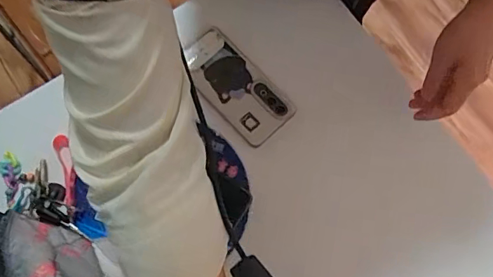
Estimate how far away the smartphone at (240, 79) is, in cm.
59.3
